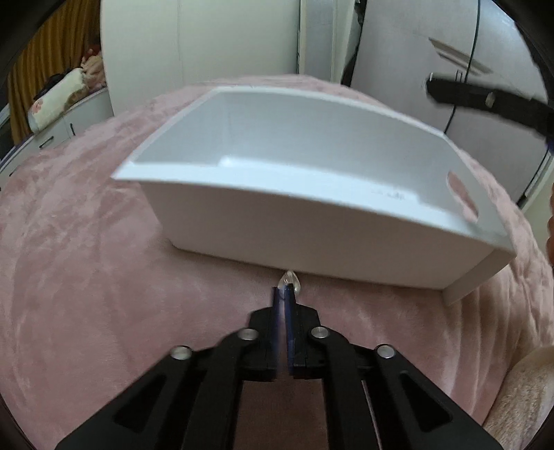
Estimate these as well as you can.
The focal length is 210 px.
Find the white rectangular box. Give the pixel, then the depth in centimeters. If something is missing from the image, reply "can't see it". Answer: <242, 221>, 12.7 cm
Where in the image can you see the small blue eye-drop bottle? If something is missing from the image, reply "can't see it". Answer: can't see it
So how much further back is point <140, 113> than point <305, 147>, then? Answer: Approx. 12.0 cm.
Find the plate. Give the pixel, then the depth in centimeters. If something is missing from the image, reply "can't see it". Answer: can't see it
